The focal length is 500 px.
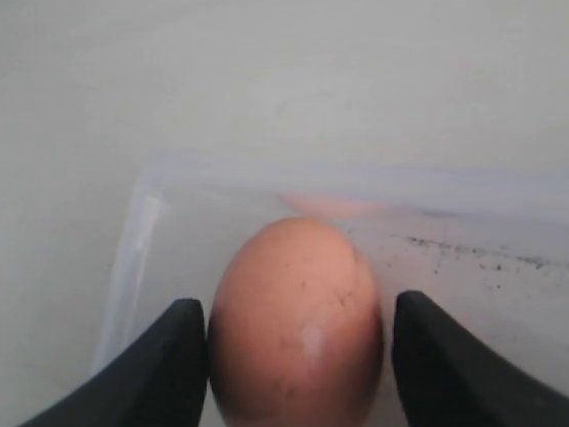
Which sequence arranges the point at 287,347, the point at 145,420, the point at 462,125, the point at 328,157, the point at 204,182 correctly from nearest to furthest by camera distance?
the point at 145,420 → the point at 287,347 → the point at 462,125 → the point at 328,157 → the point at 204,182

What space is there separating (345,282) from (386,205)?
43 mm

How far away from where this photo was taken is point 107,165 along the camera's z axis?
0.862ft

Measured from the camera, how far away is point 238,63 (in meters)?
0.211

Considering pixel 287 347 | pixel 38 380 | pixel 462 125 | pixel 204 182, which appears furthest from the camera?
pixel 38 380

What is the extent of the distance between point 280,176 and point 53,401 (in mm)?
165

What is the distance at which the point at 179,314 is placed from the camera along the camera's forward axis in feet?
0.350

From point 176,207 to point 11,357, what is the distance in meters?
0.149

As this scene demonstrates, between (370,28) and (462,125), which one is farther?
(370,28)

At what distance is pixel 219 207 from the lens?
0.197m

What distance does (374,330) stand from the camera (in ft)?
0.370

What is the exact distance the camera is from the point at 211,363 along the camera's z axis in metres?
0.116

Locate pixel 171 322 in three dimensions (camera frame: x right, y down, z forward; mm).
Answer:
(-23, 22, 103)

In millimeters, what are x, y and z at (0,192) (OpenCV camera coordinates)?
(-192, -14, 346)

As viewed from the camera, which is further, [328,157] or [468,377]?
[328,157]

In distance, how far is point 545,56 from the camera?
0.423 feet

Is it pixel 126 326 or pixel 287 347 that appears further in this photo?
pixel 126 326

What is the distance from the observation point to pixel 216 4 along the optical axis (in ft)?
0.760

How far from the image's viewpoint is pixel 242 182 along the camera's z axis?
0.191 meters

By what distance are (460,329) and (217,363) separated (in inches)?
2.05

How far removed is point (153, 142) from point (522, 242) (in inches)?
6.83

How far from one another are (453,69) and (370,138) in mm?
32

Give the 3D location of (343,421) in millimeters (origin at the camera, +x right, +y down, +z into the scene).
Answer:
(12, 43, 107)
